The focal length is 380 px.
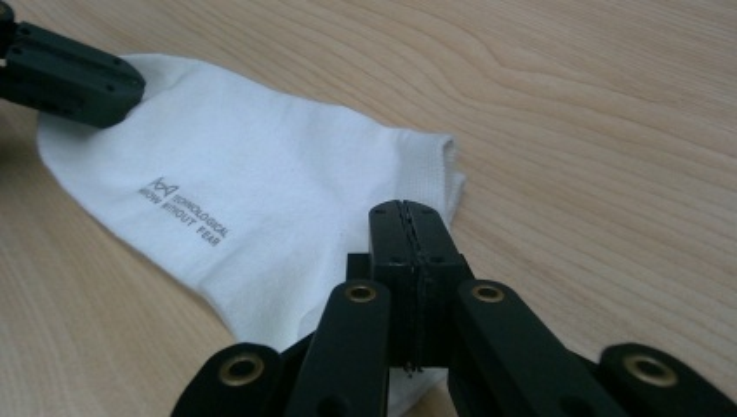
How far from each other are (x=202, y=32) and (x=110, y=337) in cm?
15.7

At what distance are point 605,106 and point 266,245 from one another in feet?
0.45

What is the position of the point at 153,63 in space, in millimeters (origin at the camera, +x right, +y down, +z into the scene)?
(-95, -64, 167)

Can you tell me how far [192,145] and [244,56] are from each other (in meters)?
0.06

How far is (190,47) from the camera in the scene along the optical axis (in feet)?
0.64

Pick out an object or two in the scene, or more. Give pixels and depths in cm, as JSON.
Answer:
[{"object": "ribbed cuff", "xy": [435, 178], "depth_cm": 11.6}]

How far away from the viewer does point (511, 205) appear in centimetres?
12.8

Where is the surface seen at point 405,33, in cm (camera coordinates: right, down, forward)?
(1.8, -8.4, 18.1)

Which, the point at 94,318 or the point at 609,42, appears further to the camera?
the point at 609,42

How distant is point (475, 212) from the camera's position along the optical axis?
0.421 feet

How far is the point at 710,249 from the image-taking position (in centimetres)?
11.4

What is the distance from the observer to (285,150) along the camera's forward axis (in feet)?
0.48

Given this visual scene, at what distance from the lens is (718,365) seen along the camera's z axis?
9.8cm

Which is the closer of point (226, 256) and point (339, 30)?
point (226, 256)

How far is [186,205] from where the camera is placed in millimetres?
129

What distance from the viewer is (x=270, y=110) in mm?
162

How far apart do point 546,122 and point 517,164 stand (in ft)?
0.08

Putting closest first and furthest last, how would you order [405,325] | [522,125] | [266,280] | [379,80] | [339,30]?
[405,325] < [266,280] < [522,125] < [379,80] < [339,30]
